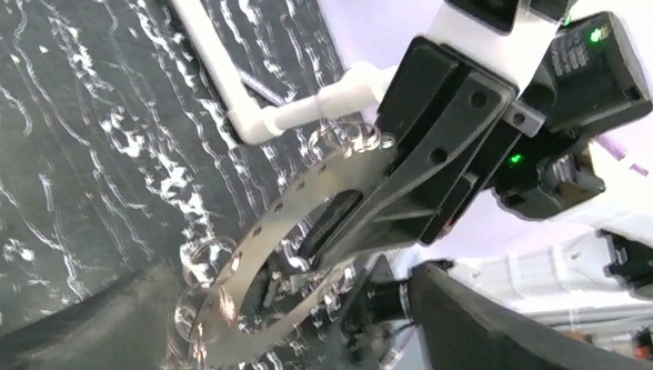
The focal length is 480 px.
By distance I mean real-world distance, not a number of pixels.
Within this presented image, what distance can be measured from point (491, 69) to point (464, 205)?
0.075 metres

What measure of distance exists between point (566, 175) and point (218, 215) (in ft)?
1.050

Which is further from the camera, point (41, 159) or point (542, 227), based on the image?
point (542, 227)

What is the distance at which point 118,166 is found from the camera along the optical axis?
40.0 cm

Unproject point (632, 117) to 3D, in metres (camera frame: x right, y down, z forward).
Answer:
(0.185, -0.041, 0.302)

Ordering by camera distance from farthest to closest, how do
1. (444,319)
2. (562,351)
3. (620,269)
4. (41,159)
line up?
(620,269) → (41,159) → (444,319) → (562,351)

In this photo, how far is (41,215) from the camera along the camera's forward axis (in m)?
0.331

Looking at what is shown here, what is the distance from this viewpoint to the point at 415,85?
9.81 inches

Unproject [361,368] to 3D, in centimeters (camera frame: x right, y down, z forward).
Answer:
(5.0, 26.2, 67.6)

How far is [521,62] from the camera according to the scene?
0.246 m

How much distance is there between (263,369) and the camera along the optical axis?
0.497m

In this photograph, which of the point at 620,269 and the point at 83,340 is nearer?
the point at 83,340

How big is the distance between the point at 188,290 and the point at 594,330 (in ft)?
2.612

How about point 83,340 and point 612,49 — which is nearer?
point 83,340

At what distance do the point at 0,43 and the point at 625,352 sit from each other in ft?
3.409

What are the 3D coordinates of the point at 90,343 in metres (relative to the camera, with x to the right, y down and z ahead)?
(-0.043, 0.029, 0.084)

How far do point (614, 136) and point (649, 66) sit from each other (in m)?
0.111

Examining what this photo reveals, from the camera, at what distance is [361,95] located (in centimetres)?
48.6

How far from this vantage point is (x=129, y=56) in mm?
441

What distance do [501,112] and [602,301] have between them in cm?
82.8

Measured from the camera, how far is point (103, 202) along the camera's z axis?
379 mm

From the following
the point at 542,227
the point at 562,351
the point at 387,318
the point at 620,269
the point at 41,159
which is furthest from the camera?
the point at 542,227

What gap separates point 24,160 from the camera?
0.331 meters
